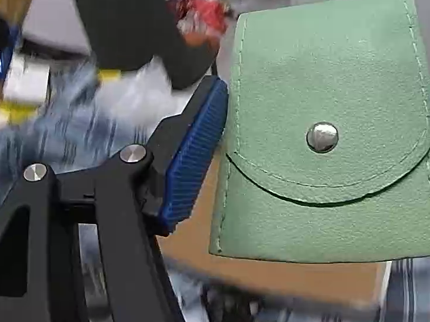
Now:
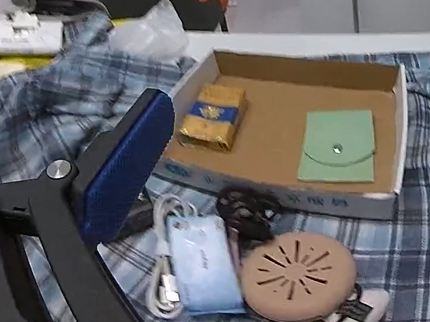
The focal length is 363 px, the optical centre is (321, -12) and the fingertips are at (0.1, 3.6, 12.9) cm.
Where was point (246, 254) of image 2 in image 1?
out of view
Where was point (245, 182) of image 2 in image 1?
[229, 279]
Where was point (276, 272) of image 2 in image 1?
out of view
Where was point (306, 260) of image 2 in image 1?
out of view
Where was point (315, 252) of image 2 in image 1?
out of view
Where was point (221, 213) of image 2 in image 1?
[206, 306]
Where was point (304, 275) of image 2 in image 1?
out of view
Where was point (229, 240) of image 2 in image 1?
out of view
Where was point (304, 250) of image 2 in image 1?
out of view
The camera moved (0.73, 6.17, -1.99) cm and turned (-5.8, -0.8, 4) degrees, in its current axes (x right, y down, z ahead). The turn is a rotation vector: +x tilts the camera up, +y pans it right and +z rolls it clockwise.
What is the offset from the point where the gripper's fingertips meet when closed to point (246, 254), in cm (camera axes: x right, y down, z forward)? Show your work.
Match in image 1: out of view, so can't triangulate
Depth by eye ≈ 22.1 cm
Right of the camera ≈ -5.9 cm
Down from the camera ≈ 20.8 cm
Offset = (right, down, depth) - fingertips = (-5.9, 20.8, 22.1) - (0.1, 3.6, 12.9) = (-6.0, 17.2, 9.2) cm
Would the fingertips close on that exact spot? no
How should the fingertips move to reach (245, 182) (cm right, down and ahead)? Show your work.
Match in image 1: (229, 279)
Lens distortion: too large to triangulate
Depth by eye ≈ 25.8 cm
Right of the camera ≈ -6.2 cm
Down from the camera ≈ 15.7 cm
Offset = (right, down, depth) - fingertips = (-6.2, 15.7, 25.8) - (0.1, 3.6, 12.9) = (-6.3, 12.1, 12.9) cm
Would the fingertips close on that exact spot? no
